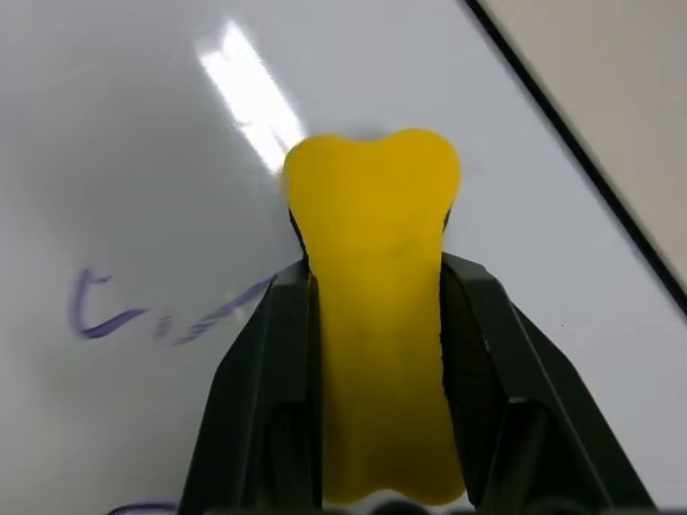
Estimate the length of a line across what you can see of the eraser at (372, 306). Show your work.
Real span ≈ 6.3 cm
Endpoints: (371, 141), (375, 491)
Span in pixels = √((375 − 371)² + (491 − 141)²) = 350 px
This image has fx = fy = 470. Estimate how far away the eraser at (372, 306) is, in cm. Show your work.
Distance from the camera = focal length × real span ÷ span in pixels = 470 × 6.3 ÷ 350 = 8.5 cm
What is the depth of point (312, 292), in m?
0.083
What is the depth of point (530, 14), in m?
0.115
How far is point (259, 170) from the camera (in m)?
0.107
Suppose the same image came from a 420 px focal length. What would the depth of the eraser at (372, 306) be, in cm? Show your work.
Distance from the camera = focal length × real span ÷ span in pixels = 420 × 6.3 ÷ 350 = 7.6 cm
